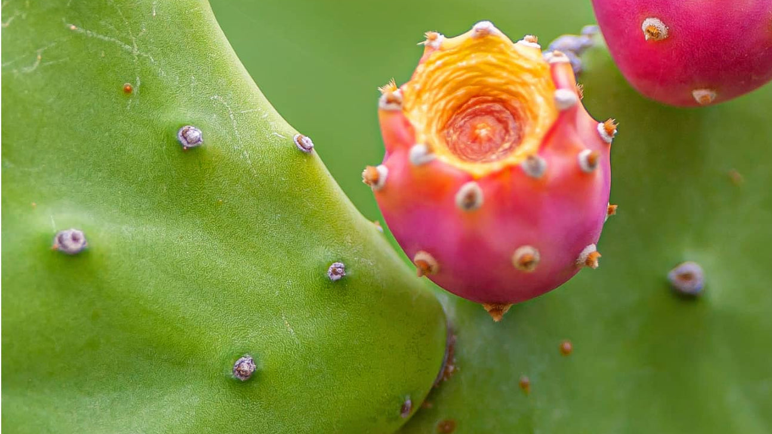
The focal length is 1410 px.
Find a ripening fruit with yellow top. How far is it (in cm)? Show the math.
Location: (492, 167)
Edge pixels: (465, 35), (519, 301)
Apparent size = √((519 - 465)² + (301 - 35)²) = 271 px
True size ≈ 4.5 cm
Depth = focal length × true size / apparent size = 1410 × 4.5 / 271 = 23.4 cm
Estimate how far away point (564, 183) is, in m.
0.230
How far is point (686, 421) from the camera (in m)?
0.302
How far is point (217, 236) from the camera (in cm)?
25.7
